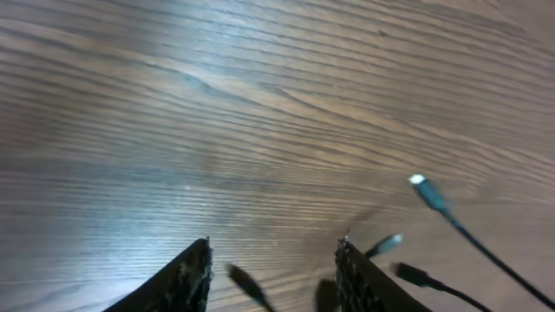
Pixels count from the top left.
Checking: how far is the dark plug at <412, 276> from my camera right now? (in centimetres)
~36.1 centimetres
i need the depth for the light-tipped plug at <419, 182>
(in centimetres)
~30.5 centimetres
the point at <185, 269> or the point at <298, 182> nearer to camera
the point at <185, 269>
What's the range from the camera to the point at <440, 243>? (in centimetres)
~36.2 centimetres
